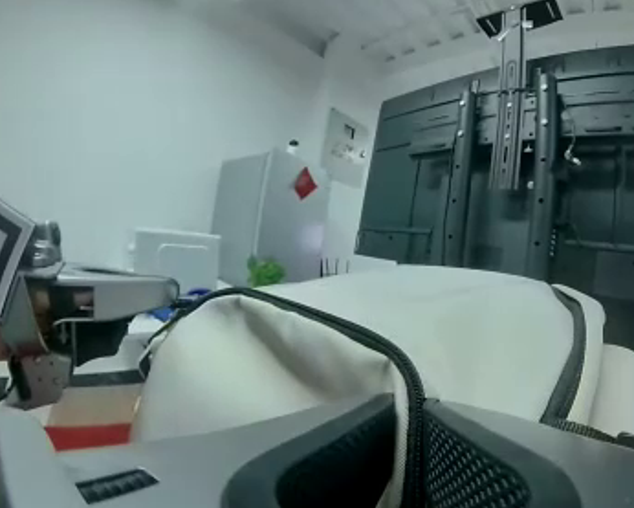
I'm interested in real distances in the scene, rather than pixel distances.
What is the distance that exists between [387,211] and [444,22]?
83.08 inches

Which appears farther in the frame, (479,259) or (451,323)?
(479,259)

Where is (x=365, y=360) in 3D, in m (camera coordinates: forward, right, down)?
(0.125, 0.021, 0.050)

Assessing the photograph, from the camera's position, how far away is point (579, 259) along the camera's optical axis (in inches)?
17.06

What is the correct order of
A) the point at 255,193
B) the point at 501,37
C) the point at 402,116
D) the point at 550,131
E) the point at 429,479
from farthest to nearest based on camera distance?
the point at 255,193
the point at 402,116
the point at 501,37
the point at 550,131
the point at 429,479

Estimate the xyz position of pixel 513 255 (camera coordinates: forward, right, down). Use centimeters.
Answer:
(56.7, 47.9, 0.5)

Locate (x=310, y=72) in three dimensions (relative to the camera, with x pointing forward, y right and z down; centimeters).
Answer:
(233.2, -14.1, -163.6)

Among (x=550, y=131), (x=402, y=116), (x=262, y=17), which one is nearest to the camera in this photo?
(x=550, y=131)

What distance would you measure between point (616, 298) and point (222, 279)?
193.0 centimetres

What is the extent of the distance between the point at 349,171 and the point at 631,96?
2.258m

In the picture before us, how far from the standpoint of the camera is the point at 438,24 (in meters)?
1.832

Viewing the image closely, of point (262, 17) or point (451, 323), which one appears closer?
point (451, 323)

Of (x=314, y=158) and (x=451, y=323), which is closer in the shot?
(x=451, y=323)

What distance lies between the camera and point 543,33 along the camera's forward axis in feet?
4.304

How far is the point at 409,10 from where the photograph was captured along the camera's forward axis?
1777 mm

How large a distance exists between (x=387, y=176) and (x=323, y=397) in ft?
3.372

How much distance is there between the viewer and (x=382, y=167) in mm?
1092

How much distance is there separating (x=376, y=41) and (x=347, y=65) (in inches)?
14.83

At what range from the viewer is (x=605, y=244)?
15.30 inches

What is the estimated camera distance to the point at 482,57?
177.6 cm

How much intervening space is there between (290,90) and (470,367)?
2.611m

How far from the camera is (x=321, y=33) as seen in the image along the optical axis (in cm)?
233.3

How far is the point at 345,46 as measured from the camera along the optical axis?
7.673 feet
